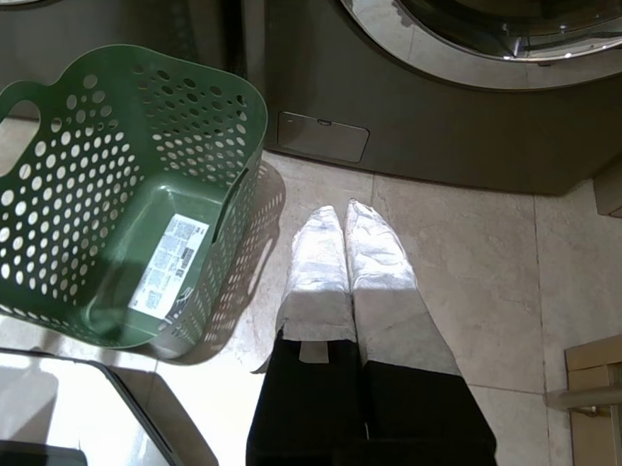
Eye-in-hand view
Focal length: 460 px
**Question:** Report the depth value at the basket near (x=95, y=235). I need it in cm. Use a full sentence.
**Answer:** Seen from the camera, the basket near (x=95, y=235) lies at a depth of 77.5 cm.

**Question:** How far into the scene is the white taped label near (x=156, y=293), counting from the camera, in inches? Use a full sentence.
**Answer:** The white taped label near (x=156, y=293) is at a depth of 32.1 in.

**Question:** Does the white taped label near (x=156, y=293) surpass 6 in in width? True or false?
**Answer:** False.

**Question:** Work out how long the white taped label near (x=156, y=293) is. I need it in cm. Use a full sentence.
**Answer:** The physical length of the white taped label near (x=156, y=293) comes to roughly 19.0 cm.

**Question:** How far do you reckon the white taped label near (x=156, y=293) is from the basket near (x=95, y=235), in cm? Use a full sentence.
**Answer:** The basket near (x=95, y=235) lies at a distance from the white taped label near (x=156, y=293) of about 14.2 cm.

